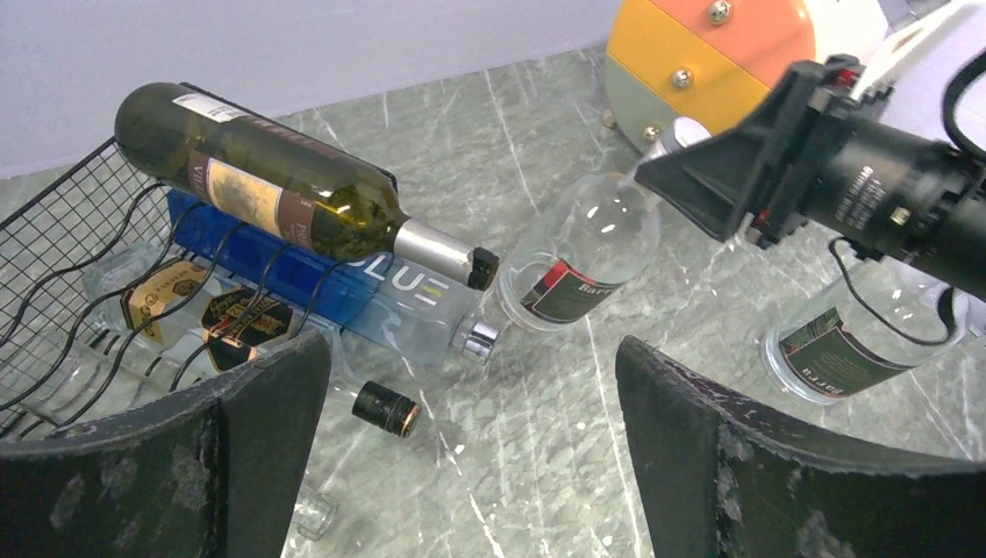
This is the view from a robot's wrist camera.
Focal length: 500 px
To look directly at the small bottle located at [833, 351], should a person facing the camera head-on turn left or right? Left.
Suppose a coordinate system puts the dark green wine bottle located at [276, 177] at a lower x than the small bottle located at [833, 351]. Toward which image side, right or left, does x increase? Right.
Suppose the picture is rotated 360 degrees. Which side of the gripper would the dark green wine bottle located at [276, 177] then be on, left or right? Left.
